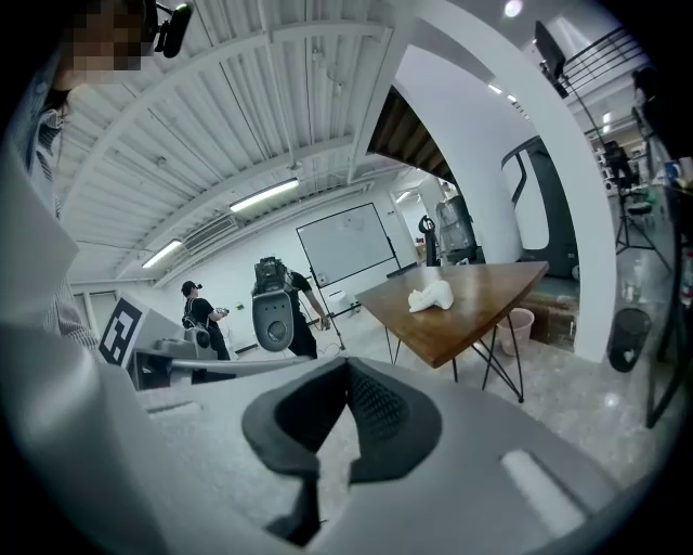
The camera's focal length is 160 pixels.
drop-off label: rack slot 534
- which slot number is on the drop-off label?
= Slot 534
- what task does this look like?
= Possibly handling the white item on the table
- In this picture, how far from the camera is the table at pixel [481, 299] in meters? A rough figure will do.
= 0.4
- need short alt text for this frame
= Fisheye gripper view of a white workshop with a wooden table and people in the background.
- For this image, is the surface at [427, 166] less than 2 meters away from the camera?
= No
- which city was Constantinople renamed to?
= Constantinople is now called Istanbul.
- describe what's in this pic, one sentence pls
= A fisheye view from a gripper in a bright white workshop, with a wooden table holding a crumpled white item, a whiteboard, and people wearing dark clothes in the background.
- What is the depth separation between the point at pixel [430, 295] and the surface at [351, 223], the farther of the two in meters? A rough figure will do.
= 1.8
